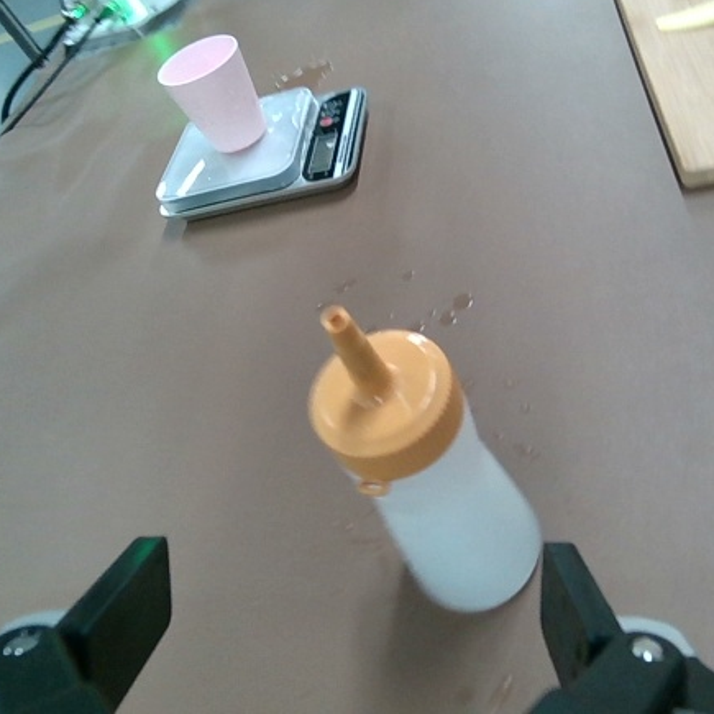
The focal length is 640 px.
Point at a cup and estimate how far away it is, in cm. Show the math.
Pixel: (207, 81)
Opposite edges: (186, 47), (259, 137)
Size in pixels = sqrt((259 - 186)^2 + (137 - 47)^2) = 116 px
Real size ≈ 10.1 cm
Distance from the camera = focal length * real size / size in pixels = 640 * 10.1 / 116 = 55.7 cm
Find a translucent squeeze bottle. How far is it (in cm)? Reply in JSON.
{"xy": [386, 406], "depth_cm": 21.3}
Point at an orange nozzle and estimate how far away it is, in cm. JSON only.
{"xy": [371, 376], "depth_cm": 21.2}
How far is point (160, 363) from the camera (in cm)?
50.6
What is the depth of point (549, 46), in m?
0.62
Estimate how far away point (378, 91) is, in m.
0.67
